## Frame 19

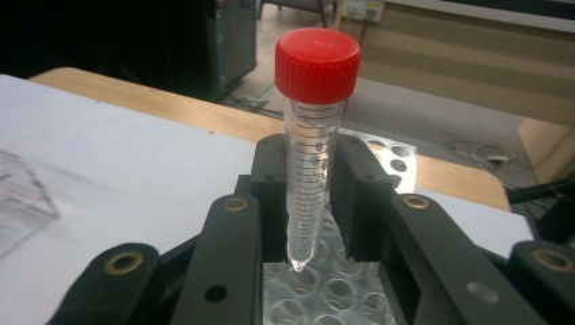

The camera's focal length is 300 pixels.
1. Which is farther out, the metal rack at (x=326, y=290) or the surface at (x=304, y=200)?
The metal rack at (x=326, y=290).
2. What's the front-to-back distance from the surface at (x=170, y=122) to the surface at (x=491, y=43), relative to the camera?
29.8 in.
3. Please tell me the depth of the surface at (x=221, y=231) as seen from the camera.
2.5 in.
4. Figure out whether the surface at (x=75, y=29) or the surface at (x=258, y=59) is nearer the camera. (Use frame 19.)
The surface at (x=75, y=29).
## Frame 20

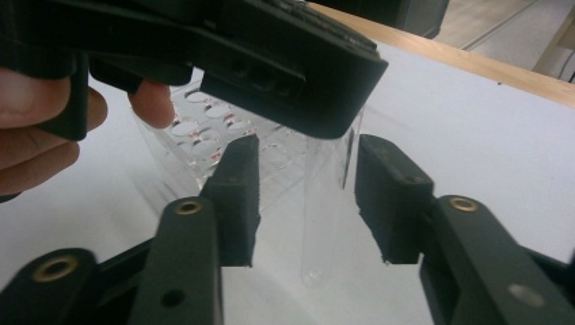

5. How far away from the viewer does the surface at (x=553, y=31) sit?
79.5 in.
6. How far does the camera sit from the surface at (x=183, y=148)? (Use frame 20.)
6.6 in.
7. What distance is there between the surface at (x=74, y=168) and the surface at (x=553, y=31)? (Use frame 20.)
111.7 in.
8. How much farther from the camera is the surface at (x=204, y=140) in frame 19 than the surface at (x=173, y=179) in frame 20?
6.2 in.
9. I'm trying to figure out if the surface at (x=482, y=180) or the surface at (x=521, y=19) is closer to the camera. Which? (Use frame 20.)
The surface at (x=482, y=180).
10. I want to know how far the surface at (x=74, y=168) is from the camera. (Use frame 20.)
9.8 in.
